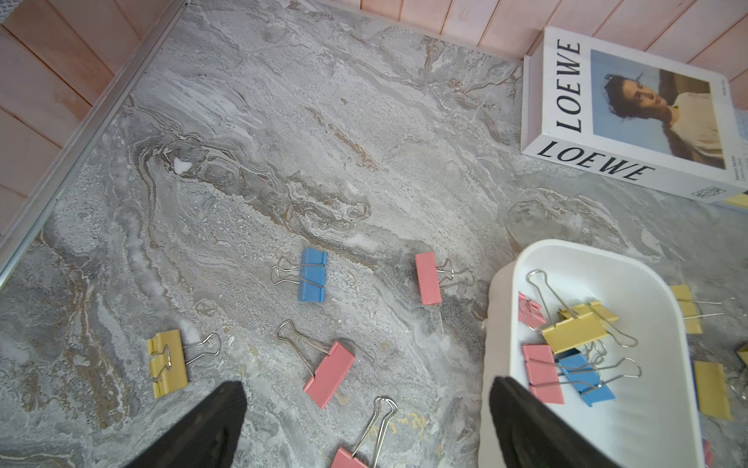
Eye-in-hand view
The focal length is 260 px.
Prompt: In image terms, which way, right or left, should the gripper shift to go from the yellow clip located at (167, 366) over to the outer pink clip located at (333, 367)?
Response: Right

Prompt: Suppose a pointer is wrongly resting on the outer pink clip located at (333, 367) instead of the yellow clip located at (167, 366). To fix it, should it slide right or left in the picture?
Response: Left

